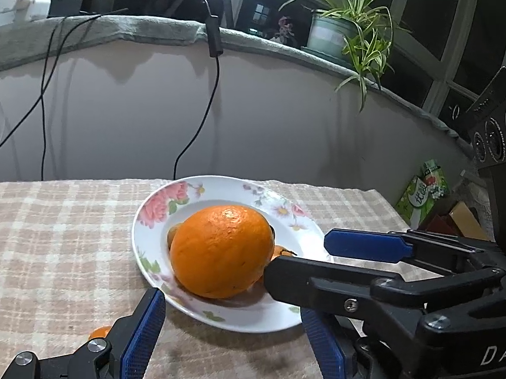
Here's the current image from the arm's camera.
1. When a scanner sweeps this picture from top to bottom, does it reach the potted plant later than the orange near <222, 249>?
no
2. If depth keying removed only the more distant of the orange near <222, 249> and the potted plant, would the potted plant stay in the picture?
no
3. From the camera's view, is the claim 'the orange near <222, 249> is not right of the potted plant' mistaken?
no
4. If the orange near <222, 249> tows the potted plant behind it, which way is the pair heading in the image, left or right?
left
5. Suppose a lens blur is added that grows stronger with distance from the camera. Which of the orange near <222, 249> or the potted plant would be more blurred?
the potted plant
